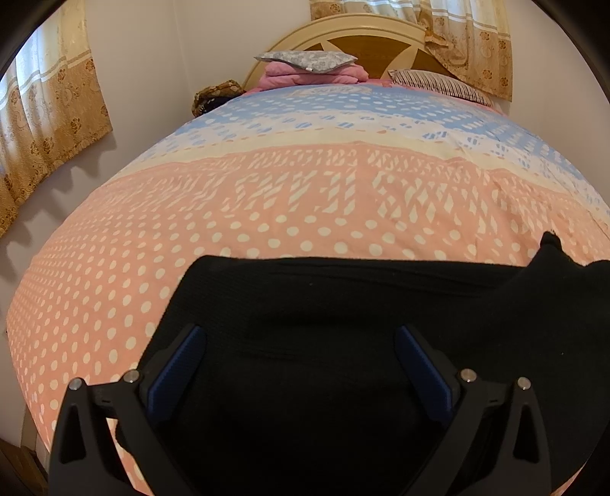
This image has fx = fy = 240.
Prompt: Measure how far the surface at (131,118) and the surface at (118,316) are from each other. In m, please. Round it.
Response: approximately 1.61 m

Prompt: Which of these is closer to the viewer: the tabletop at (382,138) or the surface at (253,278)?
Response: I can't tell, because I don't see any tabletop.

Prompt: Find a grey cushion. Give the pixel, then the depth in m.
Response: (305,59), 0.86 m

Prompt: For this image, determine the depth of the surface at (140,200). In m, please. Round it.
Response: approximately 0.26 m

